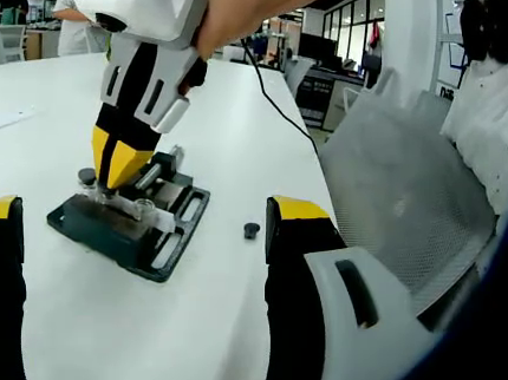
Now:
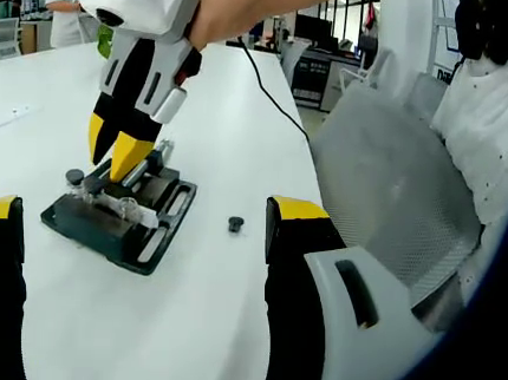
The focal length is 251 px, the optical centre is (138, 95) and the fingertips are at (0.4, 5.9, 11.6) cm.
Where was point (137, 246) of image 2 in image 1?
[151, 251]
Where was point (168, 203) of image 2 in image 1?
[182, 209]
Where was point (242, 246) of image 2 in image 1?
[256, 251]
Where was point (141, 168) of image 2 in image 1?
[154, 172]
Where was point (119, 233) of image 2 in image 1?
[135, 235]
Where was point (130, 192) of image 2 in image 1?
[145, 195]
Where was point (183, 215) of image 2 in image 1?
[197, 221]
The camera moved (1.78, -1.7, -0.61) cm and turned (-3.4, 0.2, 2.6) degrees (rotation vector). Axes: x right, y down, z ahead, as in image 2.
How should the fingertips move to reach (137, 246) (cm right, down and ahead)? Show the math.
Same point in image 1: (151, 251)
Lens distortion: too large to triangulate
Depth ~ 22.0 cm
Right of the camera ~ -0.1 cm
Down from the camera ~ 15.2 cm
Offset = (right, down, depth) - fingertips = (-0.1, 15.2, 22.0) - (0.4, 5.9, 11.6) = (-0.5, 9.3, 10.4) cm
Between the fingers? no
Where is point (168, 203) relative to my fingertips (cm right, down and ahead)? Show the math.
Same point in image 1: (182, 209)
Lens distortion: too large to triangulate
Depth ~ 29.3 cm
Right of the camera ~ 3.7 cm
Down from the camera ~ 13.6 cm
Offset = (right, down, depth) - fingertips = (3.7, 13.6, 29.3) - (0.4, 5.9, 11.6) = (3.3, 7.7, 17.7) cm
Between the fingers? no
